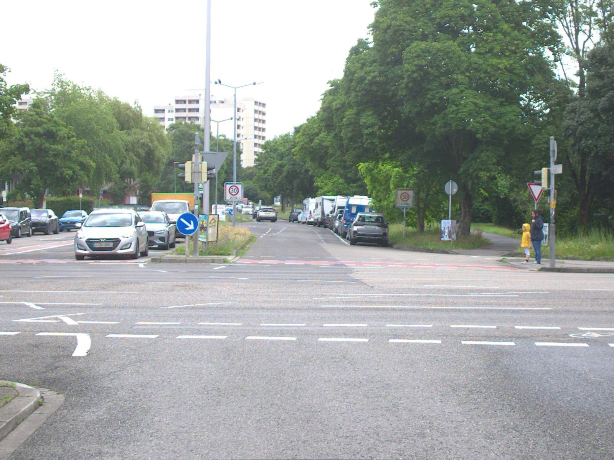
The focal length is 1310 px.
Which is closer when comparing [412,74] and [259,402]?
[259,402]

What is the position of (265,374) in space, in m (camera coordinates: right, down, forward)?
(-0.33, 1.16, 10.59)

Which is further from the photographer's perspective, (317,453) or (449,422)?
(449,422)

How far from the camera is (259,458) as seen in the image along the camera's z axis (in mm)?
7482

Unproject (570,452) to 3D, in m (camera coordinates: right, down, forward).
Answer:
(1.54, 1.29, 7.69)

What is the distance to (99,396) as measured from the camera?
31.7 feet

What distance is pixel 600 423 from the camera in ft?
27.8

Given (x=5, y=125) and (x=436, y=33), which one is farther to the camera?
(x=436, y=33)

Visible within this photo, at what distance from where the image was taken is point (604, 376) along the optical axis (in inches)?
420

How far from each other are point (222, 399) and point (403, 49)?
48312 millimetres

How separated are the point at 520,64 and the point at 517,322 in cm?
4010

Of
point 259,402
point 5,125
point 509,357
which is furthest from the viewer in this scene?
point 5,125

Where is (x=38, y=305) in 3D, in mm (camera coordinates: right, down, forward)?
(-3667, 1030, 17992)

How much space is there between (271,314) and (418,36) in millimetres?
41188

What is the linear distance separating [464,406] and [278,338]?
169 inches

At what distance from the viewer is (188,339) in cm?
1297

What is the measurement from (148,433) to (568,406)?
3.00 metres

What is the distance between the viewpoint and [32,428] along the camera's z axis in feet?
27.7

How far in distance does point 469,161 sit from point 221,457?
5259cm

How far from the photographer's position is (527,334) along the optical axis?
1376 cm

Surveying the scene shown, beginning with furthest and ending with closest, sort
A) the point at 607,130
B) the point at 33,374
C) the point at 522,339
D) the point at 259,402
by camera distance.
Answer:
the point at 607,130 → the point at 522,339 → the point at 33,374 → the point at 259,402

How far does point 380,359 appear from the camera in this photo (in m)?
11.5

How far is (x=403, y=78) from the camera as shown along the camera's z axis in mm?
56932
